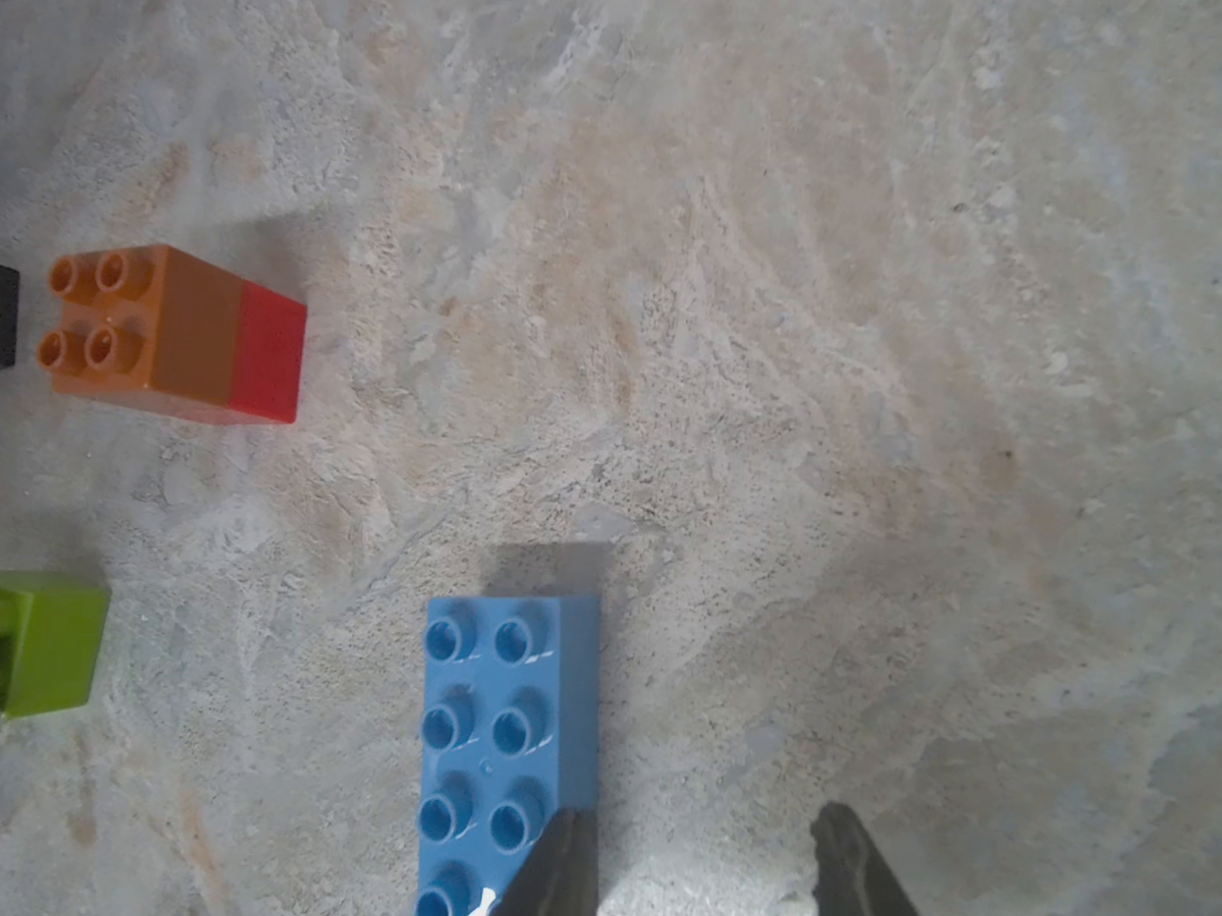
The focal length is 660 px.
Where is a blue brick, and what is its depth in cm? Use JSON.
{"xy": [507, 726], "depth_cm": 13.3}
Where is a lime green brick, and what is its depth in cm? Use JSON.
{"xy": [42, 611], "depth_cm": 18.1}
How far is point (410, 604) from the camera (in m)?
0.166
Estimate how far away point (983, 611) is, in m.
0.129
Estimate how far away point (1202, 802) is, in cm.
11.6
